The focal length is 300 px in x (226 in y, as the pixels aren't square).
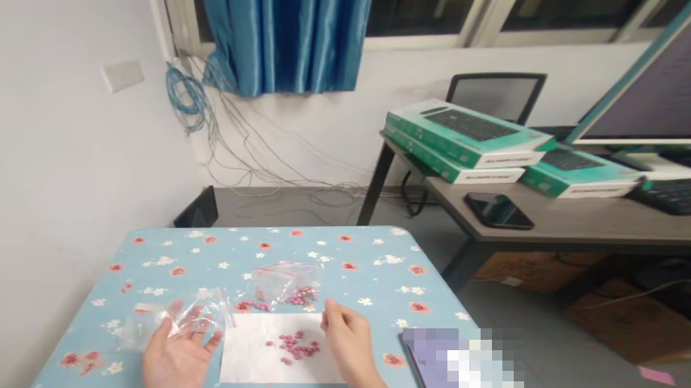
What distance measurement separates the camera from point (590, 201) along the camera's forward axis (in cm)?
80.9

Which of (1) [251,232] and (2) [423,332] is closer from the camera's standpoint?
(2) [423,332]

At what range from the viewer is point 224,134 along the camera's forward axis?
6.520ft

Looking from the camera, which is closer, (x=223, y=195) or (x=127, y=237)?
(x=127, y=237)

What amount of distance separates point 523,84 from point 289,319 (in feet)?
6.98

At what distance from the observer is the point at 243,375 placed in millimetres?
300

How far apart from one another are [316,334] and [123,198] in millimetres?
995

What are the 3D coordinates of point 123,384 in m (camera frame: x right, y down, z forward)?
(-0.260, 0.301, 0.252)

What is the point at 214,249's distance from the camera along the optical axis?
545 millimetres

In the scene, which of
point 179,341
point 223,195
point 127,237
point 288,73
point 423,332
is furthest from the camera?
point 223,195

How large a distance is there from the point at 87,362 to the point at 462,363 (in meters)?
0.49

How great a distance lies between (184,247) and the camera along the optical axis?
53.3cm

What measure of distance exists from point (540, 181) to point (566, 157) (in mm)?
119

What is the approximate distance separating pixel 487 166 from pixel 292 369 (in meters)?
0.71

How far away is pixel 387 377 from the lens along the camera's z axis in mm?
349

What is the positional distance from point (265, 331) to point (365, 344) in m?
0.14

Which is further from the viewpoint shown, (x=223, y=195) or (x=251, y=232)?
(x=223, y=195)

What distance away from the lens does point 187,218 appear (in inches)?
48.53

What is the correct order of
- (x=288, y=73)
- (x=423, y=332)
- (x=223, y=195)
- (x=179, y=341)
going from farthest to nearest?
(x=223, y=195) > (x=288, y=73) > (x=423, y=332) > (x=179, y=341)

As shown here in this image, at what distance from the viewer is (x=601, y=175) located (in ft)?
2.74

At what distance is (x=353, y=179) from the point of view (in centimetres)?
245.3

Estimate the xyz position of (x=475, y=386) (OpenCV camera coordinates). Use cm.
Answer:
(15.1, 29.0, 34.2)

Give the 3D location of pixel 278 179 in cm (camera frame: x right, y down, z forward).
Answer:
(-48.1, -14.4, 224.7)
